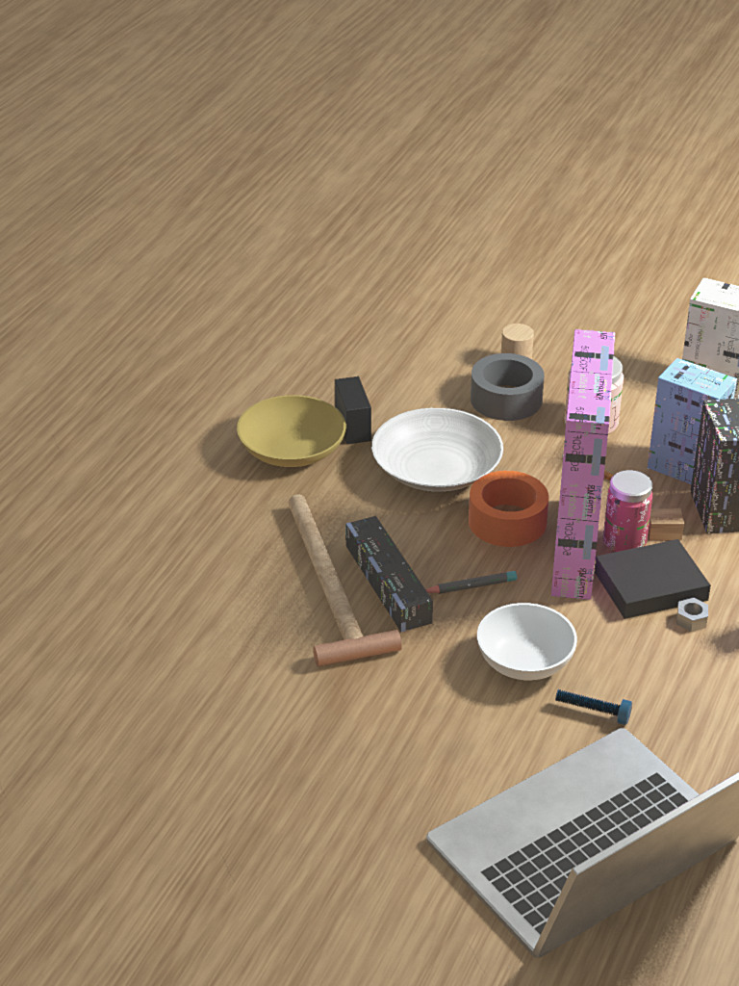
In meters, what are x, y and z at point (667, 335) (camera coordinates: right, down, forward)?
(0.477, -0.252, 2.902)

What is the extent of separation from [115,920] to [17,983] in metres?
0.127

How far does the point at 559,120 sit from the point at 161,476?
1.304m

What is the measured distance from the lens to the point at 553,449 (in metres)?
2.663

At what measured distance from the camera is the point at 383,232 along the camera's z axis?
315.5cm

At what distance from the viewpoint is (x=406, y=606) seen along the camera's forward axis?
2.330m

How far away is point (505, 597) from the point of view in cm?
240.5

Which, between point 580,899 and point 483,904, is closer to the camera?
point 580,899

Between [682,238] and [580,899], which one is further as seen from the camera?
[682,238]

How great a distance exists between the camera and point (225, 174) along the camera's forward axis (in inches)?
130.62

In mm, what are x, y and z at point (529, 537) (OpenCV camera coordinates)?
(220, 61, 2487)

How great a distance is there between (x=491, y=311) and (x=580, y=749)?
990 millimetres

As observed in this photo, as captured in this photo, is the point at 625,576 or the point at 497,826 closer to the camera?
the point at 497,826

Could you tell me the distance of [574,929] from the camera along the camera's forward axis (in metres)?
1.947

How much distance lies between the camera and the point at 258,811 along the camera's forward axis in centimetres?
211.0

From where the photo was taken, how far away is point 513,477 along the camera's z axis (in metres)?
2.532

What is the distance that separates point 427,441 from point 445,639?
419 mm
